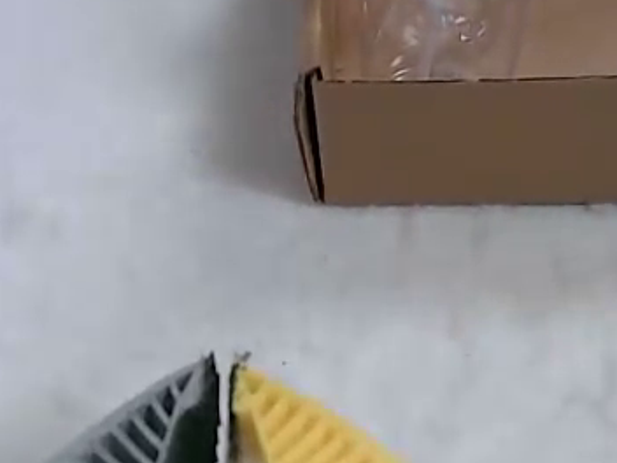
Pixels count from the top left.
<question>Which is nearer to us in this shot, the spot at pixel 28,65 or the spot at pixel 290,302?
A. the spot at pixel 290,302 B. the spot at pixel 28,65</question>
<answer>A</answer>
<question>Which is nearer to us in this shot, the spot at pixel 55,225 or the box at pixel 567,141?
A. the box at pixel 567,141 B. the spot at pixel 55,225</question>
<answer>A</answer>
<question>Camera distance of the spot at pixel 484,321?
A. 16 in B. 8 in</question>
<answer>B</answer>
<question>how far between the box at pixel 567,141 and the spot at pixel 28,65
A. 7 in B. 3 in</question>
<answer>A</answer>
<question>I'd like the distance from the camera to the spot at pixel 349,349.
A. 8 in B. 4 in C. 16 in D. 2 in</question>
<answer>A</answer>
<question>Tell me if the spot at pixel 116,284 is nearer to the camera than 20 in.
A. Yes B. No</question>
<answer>A</answer>
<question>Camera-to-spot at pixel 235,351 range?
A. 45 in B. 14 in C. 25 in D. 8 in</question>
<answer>D</answer>
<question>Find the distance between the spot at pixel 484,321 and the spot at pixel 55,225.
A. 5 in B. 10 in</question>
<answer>A</answer>
